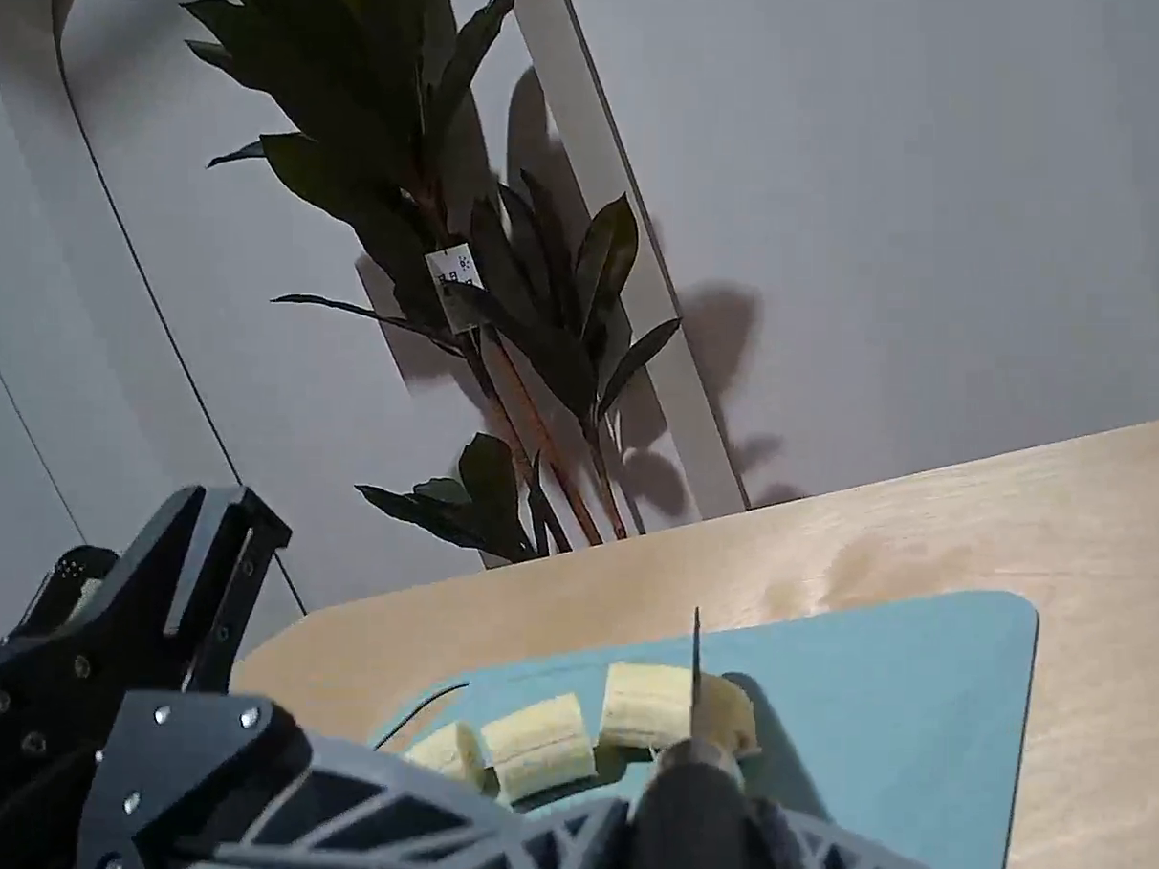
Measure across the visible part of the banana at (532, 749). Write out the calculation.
True span: about 3.1 cm
Opposite edges: (490, 763), (586, 733)
Span in the image = sqrt((586 - 490)^2 + (763 - 733)^2) = 101 px
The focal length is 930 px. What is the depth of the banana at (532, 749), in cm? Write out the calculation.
Distance = focal length * true span / span in the image = 930 * 3.1 / 101 = 28.5 cm
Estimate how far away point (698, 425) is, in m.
1.686
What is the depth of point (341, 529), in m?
2.242
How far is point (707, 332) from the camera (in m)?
1.699
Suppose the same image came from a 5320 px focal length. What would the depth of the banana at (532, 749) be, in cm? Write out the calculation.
Distance = focal length * true span / span in the image = 5320 * 3.1 / 101 = 163.3 cm
